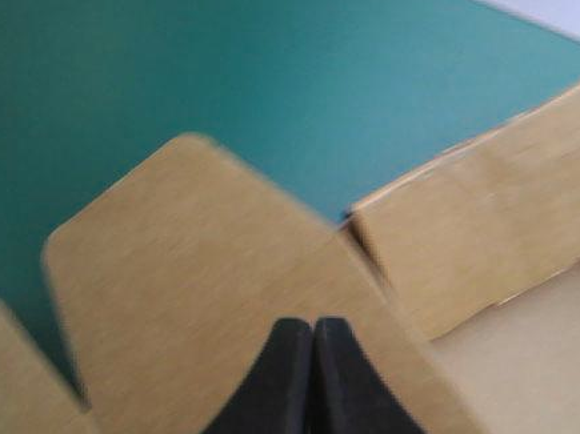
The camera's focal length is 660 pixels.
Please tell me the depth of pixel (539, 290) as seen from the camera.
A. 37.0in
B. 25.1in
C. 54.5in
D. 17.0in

D

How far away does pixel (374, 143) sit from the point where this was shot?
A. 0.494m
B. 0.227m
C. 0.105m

A

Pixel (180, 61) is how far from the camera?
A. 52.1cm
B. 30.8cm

A

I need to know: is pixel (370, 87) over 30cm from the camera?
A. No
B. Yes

B

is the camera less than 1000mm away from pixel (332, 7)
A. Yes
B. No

A

